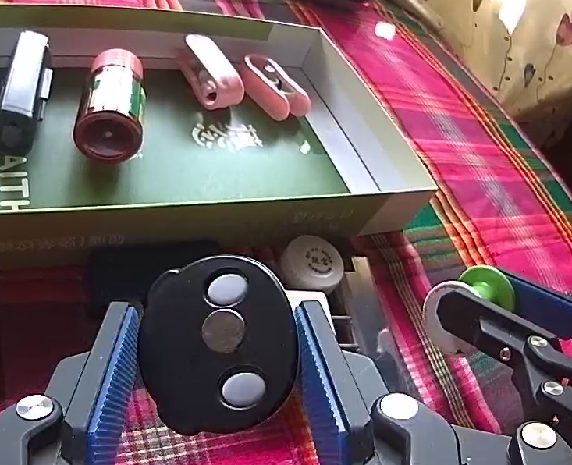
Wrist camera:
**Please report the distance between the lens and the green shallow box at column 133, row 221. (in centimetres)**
~16.4 cm

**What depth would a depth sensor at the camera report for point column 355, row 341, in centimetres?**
~19.8 cm

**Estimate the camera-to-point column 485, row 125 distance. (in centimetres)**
~41.6 cm

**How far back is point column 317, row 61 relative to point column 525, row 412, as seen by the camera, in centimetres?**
~17.8 cm

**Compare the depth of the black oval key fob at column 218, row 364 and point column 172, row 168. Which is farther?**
Point column 172, row 168

